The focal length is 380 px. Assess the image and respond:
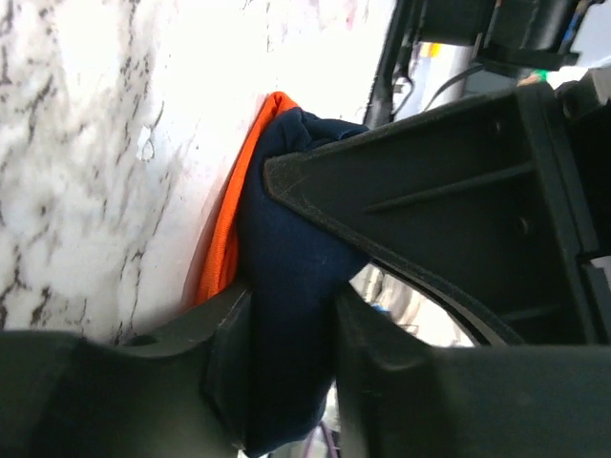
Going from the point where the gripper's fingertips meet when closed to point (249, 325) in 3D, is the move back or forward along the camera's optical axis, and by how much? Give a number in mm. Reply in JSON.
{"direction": "back", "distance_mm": 29}

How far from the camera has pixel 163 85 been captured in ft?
0.268

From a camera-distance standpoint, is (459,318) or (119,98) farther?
(459,318)

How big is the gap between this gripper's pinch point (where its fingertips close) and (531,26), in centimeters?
32.0

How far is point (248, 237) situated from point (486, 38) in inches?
13.40

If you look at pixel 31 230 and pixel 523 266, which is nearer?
pixel 31 230

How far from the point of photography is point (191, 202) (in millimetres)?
103

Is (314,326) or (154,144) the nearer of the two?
(154,144)

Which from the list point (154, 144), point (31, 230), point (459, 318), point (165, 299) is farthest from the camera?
point (459, 318)

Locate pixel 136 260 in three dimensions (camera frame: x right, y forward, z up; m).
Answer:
(-0.041, 0.088, -0.006)

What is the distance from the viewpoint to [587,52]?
309mm

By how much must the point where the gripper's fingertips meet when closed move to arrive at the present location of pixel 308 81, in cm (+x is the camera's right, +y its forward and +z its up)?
(0.7, 1.4, 8.5)

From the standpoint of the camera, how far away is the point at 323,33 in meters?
0.165

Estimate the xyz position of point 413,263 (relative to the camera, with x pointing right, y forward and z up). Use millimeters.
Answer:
(33, 116, -9)

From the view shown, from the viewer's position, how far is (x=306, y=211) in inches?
4.77

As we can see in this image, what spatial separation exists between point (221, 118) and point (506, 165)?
83 mm

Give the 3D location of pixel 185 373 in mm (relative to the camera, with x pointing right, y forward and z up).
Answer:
(-21, 65, -24)

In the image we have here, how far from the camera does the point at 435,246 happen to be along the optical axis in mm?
114

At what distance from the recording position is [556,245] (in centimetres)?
9.7

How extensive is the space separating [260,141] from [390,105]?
0.970 feet

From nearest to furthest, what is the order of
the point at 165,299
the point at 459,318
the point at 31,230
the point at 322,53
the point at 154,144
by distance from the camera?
the point at 31,230 < the point at 154,144 < the point at 165,299 < the point at 459,318 < the point at 322,53

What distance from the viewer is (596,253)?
0.095 metres

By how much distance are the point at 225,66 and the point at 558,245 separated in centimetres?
10.1

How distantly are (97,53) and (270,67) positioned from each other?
7.1 centimetres

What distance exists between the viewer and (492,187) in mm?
108

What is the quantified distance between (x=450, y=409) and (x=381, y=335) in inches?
1.94

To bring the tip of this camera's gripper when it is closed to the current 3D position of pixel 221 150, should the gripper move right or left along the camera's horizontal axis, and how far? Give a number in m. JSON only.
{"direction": "left", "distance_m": 0.019}
